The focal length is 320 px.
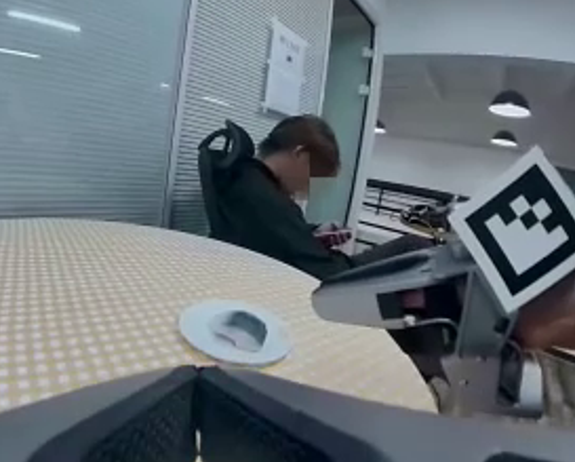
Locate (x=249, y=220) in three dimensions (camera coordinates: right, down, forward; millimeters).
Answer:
(-105, -30, 903)

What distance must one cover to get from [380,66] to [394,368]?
2836 millimetres

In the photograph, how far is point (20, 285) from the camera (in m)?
0.360

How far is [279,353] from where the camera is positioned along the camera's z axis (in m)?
0.384

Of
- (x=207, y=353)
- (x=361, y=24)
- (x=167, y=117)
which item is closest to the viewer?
(x=207, y=353)

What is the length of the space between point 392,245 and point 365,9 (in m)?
2.051

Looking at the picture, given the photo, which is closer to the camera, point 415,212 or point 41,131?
point 41,131

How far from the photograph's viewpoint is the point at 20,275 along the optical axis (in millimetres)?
389

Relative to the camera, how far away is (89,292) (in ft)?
1.354

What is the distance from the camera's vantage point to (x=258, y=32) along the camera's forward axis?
136.9cm

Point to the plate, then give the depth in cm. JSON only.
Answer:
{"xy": [201, 336], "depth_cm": 37.4}

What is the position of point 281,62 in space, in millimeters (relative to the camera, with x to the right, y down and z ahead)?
(3, -866, 1549)

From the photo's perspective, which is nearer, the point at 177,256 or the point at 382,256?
the point at 177,256

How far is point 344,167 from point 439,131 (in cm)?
338.0

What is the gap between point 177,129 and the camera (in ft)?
3.673

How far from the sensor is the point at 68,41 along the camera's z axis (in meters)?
0.693

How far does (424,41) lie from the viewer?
2.501 meters

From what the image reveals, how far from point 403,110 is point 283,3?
451.2cm
